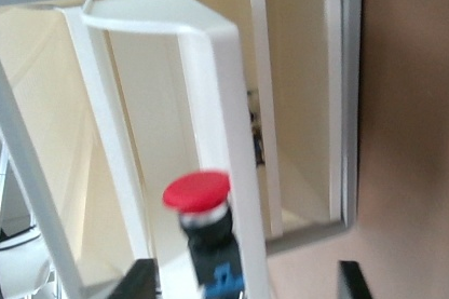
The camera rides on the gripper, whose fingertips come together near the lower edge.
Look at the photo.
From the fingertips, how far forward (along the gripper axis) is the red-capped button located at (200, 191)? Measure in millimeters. 54
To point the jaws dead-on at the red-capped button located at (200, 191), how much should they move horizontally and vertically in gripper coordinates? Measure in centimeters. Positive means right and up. -2.7, 2.8
